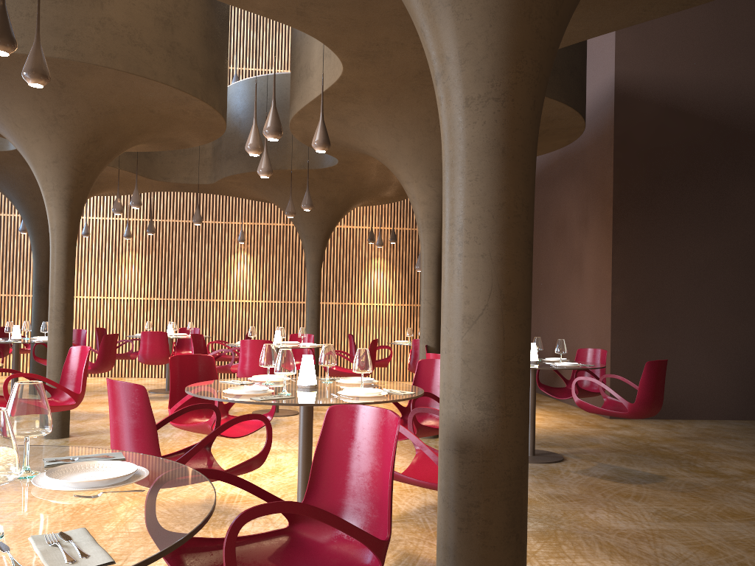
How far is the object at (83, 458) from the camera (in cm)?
227.8
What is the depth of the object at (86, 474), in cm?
201.2
